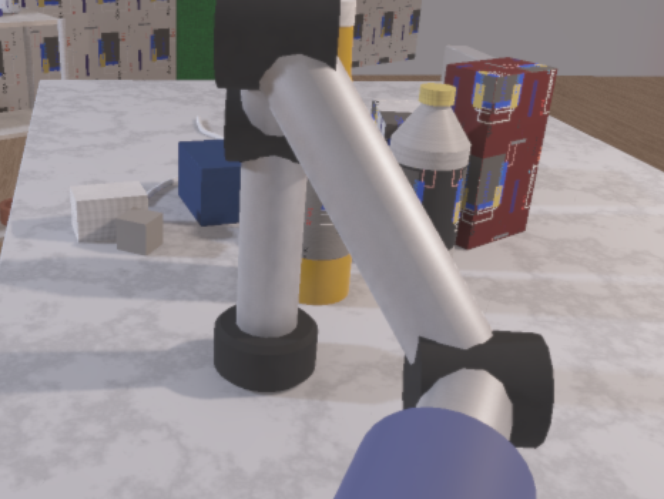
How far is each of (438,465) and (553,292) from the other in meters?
0.44

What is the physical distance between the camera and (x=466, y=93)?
695 mm

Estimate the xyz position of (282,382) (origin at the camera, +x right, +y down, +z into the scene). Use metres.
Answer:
(-0.032, 0.086, 0.495)

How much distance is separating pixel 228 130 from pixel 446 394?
198 millimetres

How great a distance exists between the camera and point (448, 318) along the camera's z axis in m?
0.35

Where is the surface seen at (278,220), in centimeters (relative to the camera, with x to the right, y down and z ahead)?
(-3.2, -1.8, 46.2)

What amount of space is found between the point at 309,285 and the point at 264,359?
0.13 meters

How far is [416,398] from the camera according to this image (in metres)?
0.34

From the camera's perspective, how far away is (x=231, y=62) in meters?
0.36

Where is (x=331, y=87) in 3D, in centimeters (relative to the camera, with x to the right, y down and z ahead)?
(0.0, -7.5, 35.8)

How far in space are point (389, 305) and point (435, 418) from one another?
0.08m

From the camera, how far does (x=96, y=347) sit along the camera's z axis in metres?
0.53

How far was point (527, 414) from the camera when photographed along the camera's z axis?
33.9cm

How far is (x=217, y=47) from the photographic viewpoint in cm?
35.5

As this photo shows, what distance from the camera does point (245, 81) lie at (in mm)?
370

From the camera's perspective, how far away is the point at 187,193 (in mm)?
770

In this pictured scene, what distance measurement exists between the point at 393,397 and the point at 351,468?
23.2 cm
